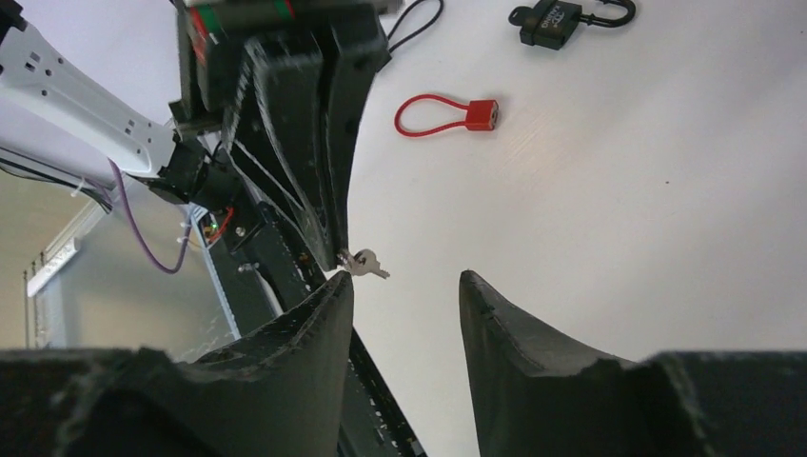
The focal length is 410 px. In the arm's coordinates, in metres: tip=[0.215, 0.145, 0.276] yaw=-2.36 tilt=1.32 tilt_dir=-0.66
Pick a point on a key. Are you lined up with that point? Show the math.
Key: at (365, 264)
Where the gripper would land if lowered straight down: (541, 354)
Gap right in the picture ≈ -0.047 m
Gap up in the picture ≈ 0.026 m
Picture right, in the arm's axes = (cos(yaw), sin(yaw)) = (cos(-2.36), sin(-2.36)) = (-0.710, -0.704)
Picture up, in the arm's axes = (-sin(yaw), cos(yaw)) = (0.704, -0.710)
Move = gap right · picture right + gap up · picture up = -0.047 · (-0.710, -0.704) + 0.026 · (0.704, -0.710) = (0.052, 0.015) m
Goal = tip + move = (0.215, 0.145) + (0.052, 0.015) = (0.267, 0.160) m
Distance to move = √(0.052² + 0.015²) = 0.054 m
Lined up (within 0.02 m)? 0.054 ≥ 0.02, so no
